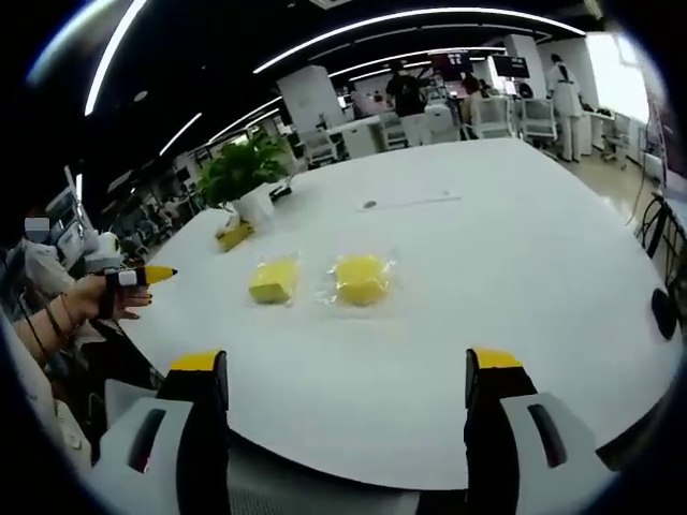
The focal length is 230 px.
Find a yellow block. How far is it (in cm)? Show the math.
Pixel: (361, 278)
Opposite edges: (337, 283), (386, 277)
Size in the image = √((386 - 337)² + (283 - 277)²) = 49 px
Physical size ≈ 7.9 cm
Distance = focal length · physical size / size in the image = 230 · 7.9 / 49 = 37.1 cm
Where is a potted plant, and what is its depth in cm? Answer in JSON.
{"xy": [232, 177], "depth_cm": 66.5}
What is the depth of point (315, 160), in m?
3.519
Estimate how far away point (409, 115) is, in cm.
239.5
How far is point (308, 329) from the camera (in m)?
0.349
